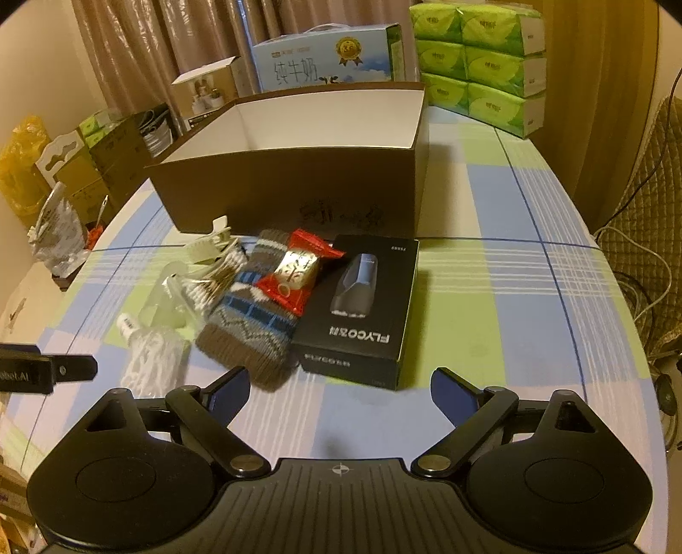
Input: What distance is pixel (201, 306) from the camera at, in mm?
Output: Estimated at 299 mm.
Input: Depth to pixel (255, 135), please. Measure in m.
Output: The depth is 0.529 m.
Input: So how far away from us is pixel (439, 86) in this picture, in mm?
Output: Its depth is about 547 mm.
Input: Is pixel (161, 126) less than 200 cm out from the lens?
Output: Yes
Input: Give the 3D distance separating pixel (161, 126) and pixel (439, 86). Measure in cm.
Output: Roughly 136.0 cm.
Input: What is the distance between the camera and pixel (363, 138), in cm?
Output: I'd estimate 48.3 cm.
